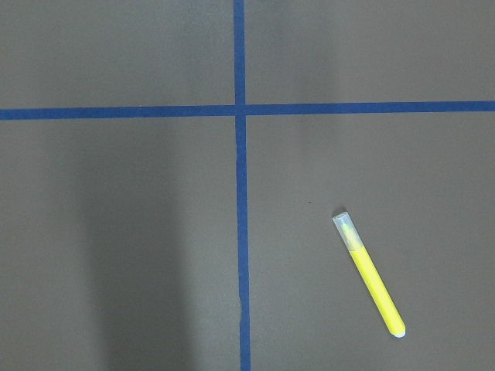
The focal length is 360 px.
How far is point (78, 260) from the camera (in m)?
0.339
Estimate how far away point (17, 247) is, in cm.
33.6
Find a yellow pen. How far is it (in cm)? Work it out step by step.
Position in the image: (370, 274)
Edges: (339, 214), (401, 337)
Apparent span = sqrt((401 - 339)^2 + (337 - 214)^2) = 138 px
Physical span ≈ 13.7 cm
Depth = focal length * physical span / apparent span = 360 * 13.7 / 138 = 35.7 cm
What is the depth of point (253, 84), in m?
0.336
